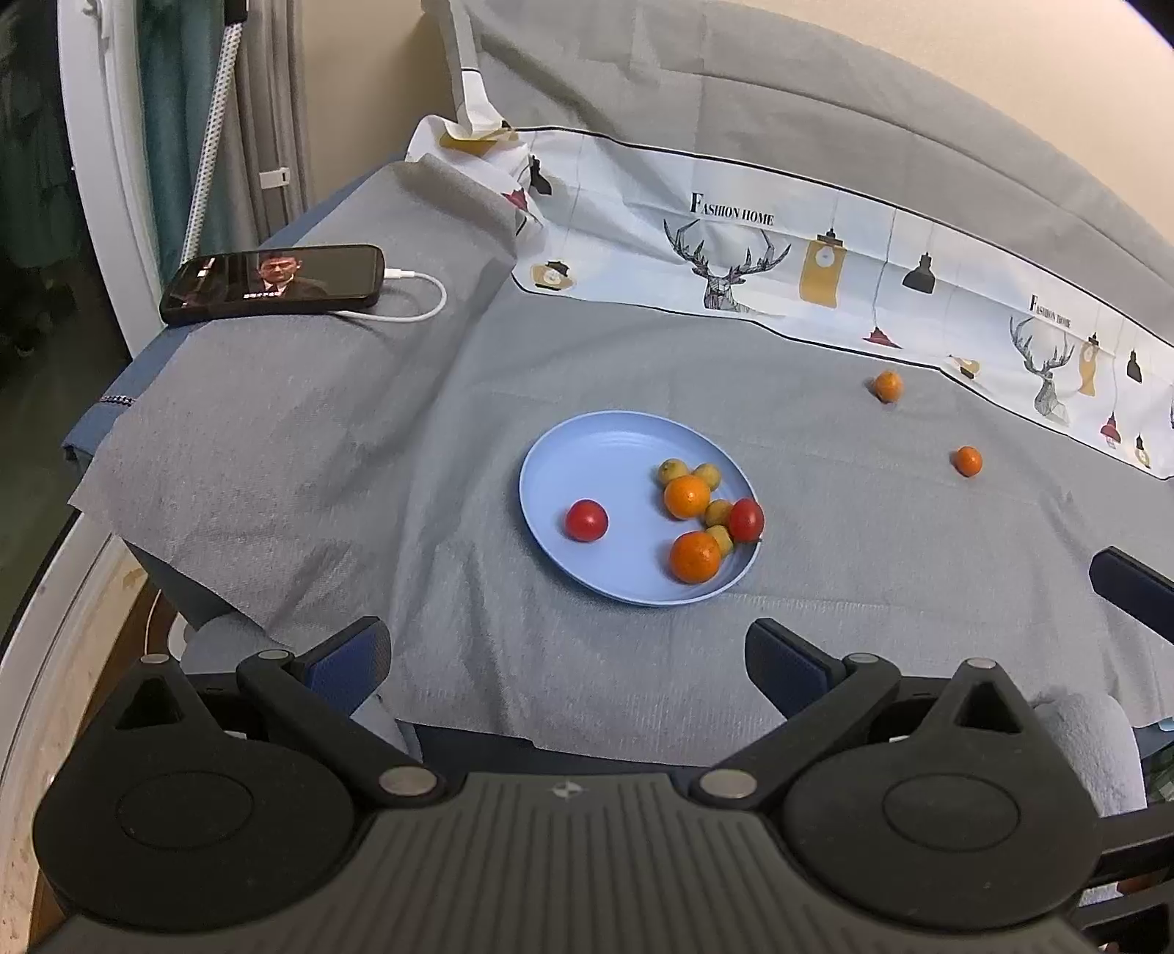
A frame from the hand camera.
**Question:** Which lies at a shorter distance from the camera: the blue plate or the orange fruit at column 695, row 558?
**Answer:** The orange fruit.

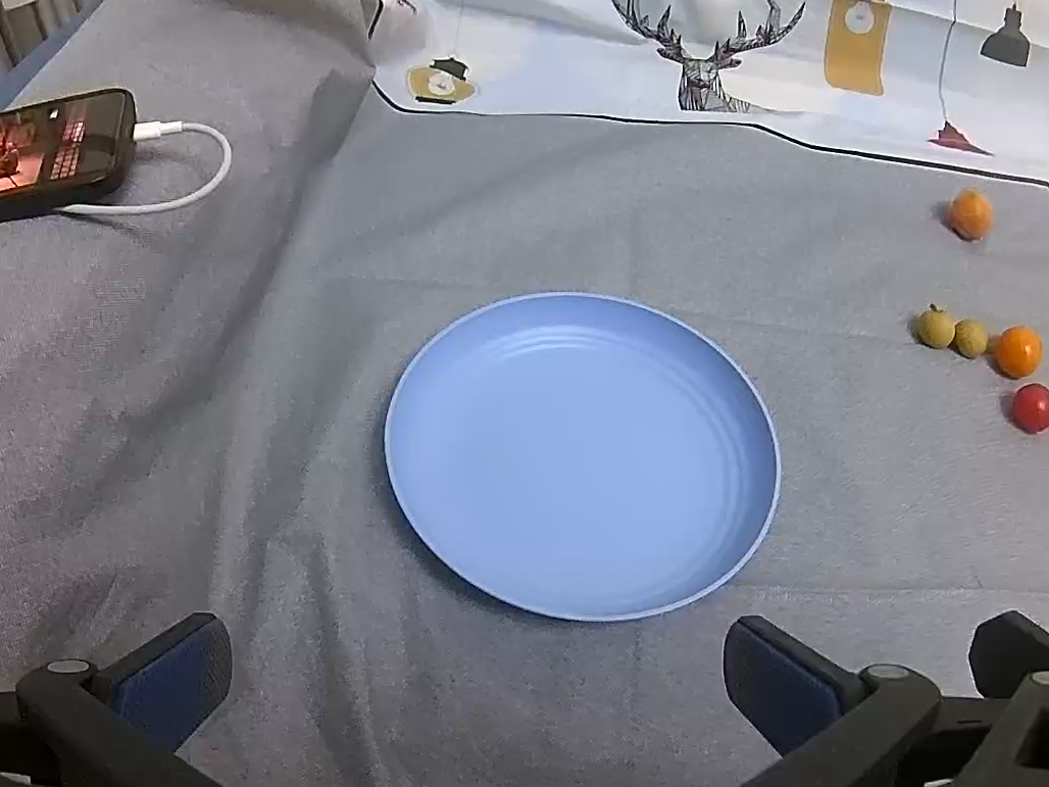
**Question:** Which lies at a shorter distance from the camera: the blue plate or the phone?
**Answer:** The phone.

